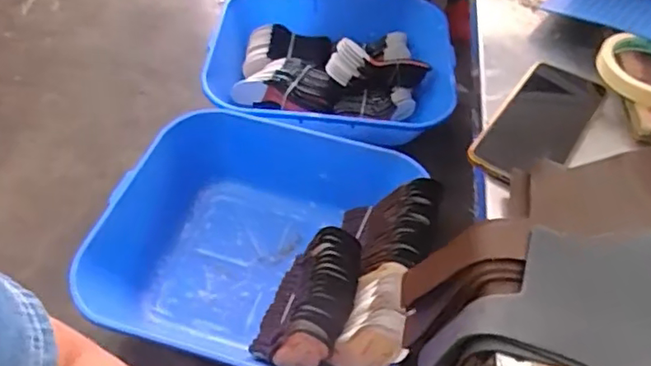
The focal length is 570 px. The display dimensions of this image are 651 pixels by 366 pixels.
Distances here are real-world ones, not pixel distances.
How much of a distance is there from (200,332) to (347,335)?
1.070ft

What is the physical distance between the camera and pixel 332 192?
55.70 inches

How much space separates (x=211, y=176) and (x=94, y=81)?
50.8 cm

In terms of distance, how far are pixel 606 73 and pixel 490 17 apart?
15.0 cm

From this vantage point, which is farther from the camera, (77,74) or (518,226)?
(77,74)

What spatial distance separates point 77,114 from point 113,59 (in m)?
0.214

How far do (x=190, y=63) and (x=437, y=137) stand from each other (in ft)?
2.302

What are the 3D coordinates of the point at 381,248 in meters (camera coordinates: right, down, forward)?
(0.100, 0.112, 1.025)

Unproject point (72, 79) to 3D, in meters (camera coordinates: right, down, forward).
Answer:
(-0.695, -0.287, 1.570)

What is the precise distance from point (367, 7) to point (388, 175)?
0.520 metres

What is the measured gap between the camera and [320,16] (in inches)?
61.57

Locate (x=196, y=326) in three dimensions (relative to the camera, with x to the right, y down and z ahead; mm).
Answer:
(-243, 267, 1118)

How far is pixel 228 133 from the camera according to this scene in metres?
1.304

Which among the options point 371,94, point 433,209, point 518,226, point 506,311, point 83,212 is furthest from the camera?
point 371,94

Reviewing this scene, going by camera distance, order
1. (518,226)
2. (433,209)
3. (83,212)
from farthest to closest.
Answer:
(83,212) > (433,209) > (518,226)

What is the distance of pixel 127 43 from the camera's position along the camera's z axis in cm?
167.1

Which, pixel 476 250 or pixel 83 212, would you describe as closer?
pixel 476 250

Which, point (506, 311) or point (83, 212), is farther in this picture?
point (83, 212)

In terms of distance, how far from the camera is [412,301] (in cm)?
49.2

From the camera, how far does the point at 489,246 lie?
1.417 ft

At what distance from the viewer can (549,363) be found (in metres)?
0.383

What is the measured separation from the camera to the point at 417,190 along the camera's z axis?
1072 millimetres

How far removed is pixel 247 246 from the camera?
125.4 cm
